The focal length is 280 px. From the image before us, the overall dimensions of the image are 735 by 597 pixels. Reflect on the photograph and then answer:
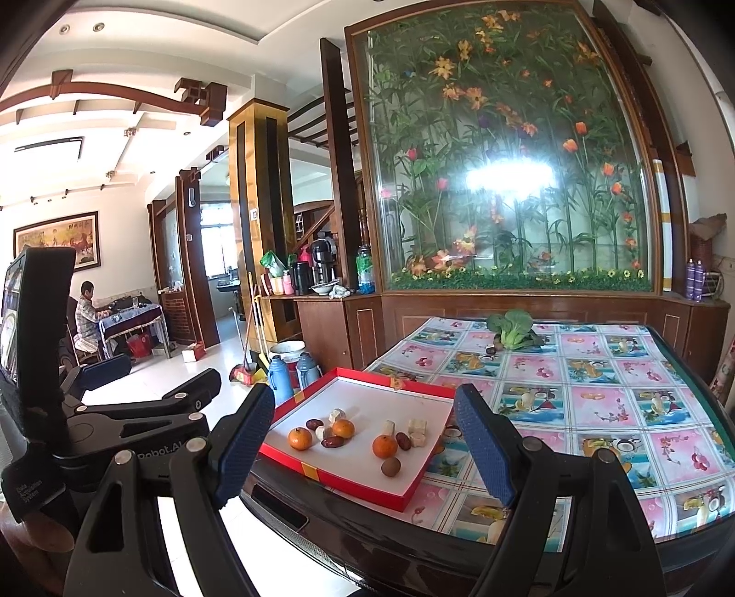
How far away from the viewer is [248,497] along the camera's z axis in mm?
301

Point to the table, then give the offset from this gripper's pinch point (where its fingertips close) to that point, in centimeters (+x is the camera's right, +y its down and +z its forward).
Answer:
(597, 404), offset (40.0, 12.5, 21.3)

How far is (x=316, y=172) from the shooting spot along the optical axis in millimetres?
5001

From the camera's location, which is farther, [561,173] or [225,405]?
[225,405]

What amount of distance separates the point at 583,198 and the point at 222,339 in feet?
13.674

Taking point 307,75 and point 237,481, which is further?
point 307,75

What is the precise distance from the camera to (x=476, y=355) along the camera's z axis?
63.9cm

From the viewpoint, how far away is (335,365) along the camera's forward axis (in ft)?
6.195

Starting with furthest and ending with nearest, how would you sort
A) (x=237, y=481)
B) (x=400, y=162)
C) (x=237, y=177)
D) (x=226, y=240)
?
(x=226, y=240) → (x=237, y=177) → (x=400, y=162) → (x=237, y=481)

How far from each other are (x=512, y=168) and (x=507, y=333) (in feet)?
3.688

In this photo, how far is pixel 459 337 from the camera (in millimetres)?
765

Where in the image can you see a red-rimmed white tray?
(294, 455)

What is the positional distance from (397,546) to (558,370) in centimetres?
48.5

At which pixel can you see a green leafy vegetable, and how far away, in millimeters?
(512, 329), 626 millimeters

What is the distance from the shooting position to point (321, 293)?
5.884 ft

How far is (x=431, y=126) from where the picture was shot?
4.547 ft

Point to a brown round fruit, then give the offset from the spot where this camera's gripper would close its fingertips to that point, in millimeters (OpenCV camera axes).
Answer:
[391,466], offset (31, 150, 172)

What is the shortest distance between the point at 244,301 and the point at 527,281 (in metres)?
2.162

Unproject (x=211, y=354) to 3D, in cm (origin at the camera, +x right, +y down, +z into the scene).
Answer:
(-184.4, 52.9, 303.2)

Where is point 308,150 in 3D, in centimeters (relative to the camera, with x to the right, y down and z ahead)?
(-89.8, -260.7, 401.6)

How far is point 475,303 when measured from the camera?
1.445 metres
